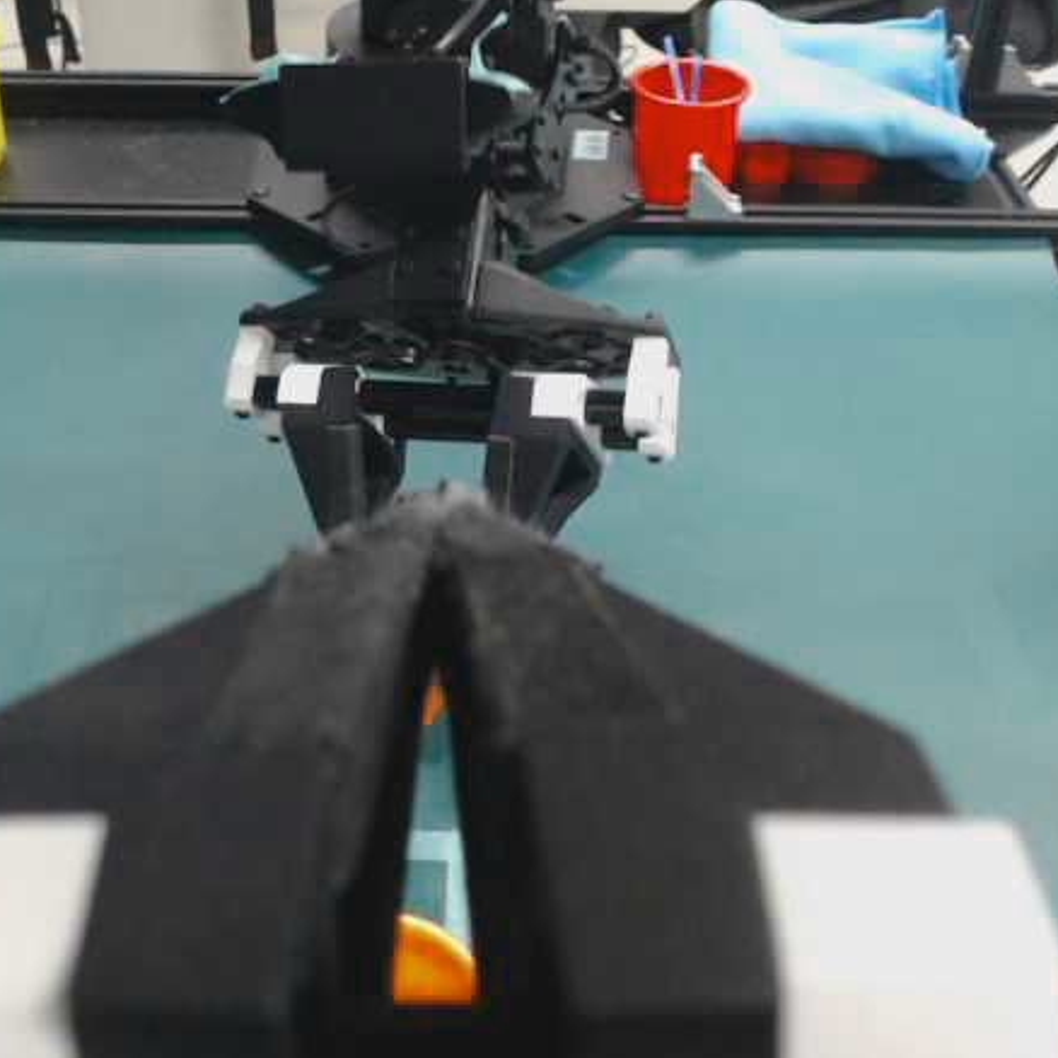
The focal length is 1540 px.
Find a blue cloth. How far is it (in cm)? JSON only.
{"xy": [844, 56], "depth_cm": 90.4}
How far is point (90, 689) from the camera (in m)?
0.073
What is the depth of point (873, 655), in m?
0.534
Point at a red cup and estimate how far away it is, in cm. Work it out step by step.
Location: (689, 126)
Endpoints: (631, 132), (737, 132)
Apparent size = 737 - 631 = 106 px
Actual size ~ 5.5 cm
Depth = focal length * actual size / apparent size = 1540 * 5.5 / 106 = 79.9 cm
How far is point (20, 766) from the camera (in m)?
0.066
